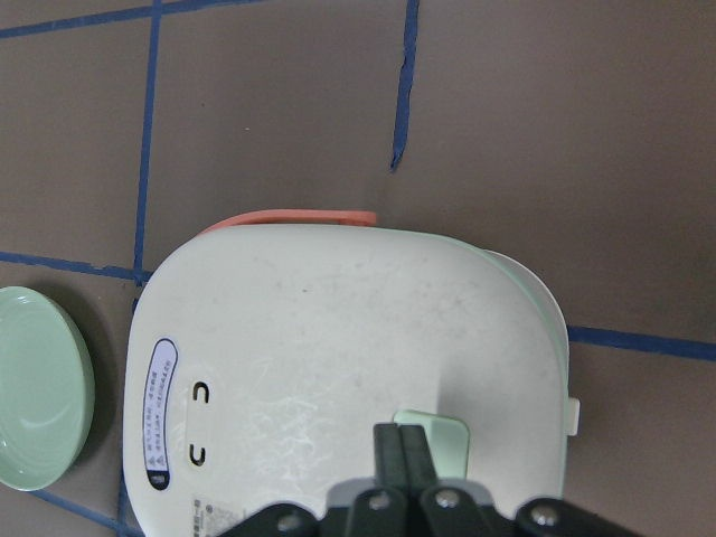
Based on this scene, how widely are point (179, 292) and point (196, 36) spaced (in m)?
0.320

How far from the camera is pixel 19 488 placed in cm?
50.7

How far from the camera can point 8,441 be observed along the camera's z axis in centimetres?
54.7

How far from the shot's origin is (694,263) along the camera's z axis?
0.298 metres

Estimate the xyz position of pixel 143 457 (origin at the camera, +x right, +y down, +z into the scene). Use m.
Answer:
(-0.092, 0.080, 0.220)

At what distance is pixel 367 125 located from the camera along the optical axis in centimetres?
38.2

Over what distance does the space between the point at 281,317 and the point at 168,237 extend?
30.5 centimetres

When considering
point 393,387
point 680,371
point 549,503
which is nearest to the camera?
point 549,503

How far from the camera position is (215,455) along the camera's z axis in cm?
20.4

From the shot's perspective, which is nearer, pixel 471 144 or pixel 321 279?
pixel 321 279

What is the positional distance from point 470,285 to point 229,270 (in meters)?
0.094

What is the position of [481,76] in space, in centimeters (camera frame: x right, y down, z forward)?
(8.1, -12.8, 34.8)

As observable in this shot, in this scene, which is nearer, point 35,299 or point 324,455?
point 324,455

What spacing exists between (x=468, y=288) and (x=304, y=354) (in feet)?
0.207

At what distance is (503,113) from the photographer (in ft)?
1.121

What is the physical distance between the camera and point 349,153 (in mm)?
388

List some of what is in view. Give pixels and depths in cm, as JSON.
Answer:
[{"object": "button", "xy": [439, 434], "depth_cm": 17.0}]

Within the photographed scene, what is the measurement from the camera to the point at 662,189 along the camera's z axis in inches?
11.99
